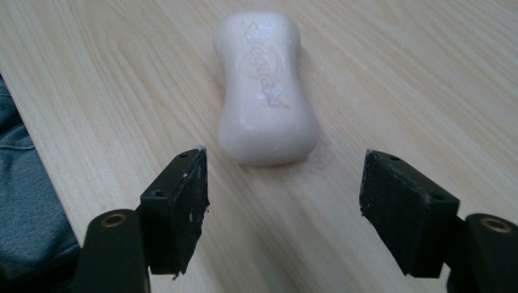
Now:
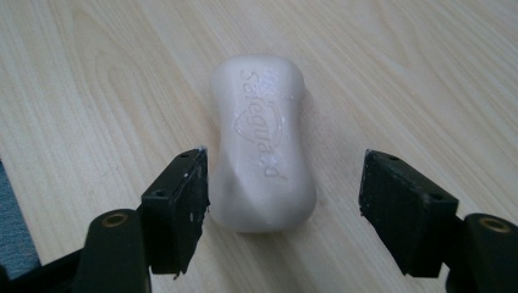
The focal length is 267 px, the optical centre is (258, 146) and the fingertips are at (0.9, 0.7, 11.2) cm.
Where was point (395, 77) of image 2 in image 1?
[385, 33]
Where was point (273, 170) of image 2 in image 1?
[276, 100]
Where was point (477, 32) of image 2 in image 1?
out of view
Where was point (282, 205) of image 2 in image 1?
[287, 131]
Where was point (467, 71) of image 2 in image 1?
[453, 26]
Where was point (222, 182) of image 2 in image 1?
[229, 116]
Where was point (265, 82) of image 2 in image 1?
[264, 29]
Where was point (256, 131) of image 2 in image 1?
[259, 69]
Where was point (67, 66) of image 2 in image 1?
[81, 39]
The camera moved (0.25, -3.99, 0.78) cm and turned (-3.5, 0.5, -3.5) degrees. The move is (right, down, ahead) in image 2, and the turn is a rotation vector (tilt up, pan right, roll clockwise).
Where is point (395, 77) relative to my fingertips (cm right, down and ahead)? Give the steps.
Match in image 1: (385, 33)
Lens distortion: small
Without the rotation = (385, 33) rotated by (3.5, -0.5, 3.5) degrees = (393, 22)
Disparity in y = 22 - 77 = -55 px
Pixels from centre = 22 - 146 = -124 px
Depth = (focal length × move down - pixels from centre × move ahead) / disparity = (267 × (-3.99) - (-124) × 0.78) / (-55) = (-1065.33 - (-96.72)) / (-55) = -968.61 / (-55) = 17.6 cm
Right of the camera = (x - centre x) × depth / focal length = (395 - 258) × 17.6 / 267 = 9.0 cm
Down from the camera = (y - centre y) × depth / focal length = (77 - 146) × 17.6 / 267 = -4.5 cm
Offset = (right, down, depth) - fingertips = (9.0, -4.5, 17.6) - (0.9, 0.7, 11.2) = (8.1, -5.2, 6.4) cm
Between the fingers? no
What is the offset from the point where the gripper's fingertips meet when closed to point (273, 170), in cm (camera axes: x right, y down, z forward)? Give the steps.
Match in image 1: (276, 100)
Lens distortion: small
Without the rotation = (276, 100) rotated by (3.5, -0.5, 3.5) degrees = (277, 84)
Disparity in y = 84 - 170 = -86 px
Pixels from centre = 84 - 146 = -62 px
Depth = (focal length × move down - pixels from centre × move ahead) / disparity = (267 × (-3.99) - (-62) × 0.78) / (-86) = (-1065.33 - (-48.36)) / (-86) = -1016.97 / (-86) = 11.8 cm
Right of the camera = (x - centre x) × depth / focal length = (273 - 258) × 11.8 / 267 = 0.7 cm
Down from the camera = (y - centre y) × depth / focal length = (170 - 146) × 11.8 / 267 = 1.1 cm
Offset = (right, down, depth) - fingertips = (0.7, 1.1, 11.8) - (0.9, 0.7, 11.2) = (-0.2, 0.4, 0.6) cm
Between the fingers? maybe
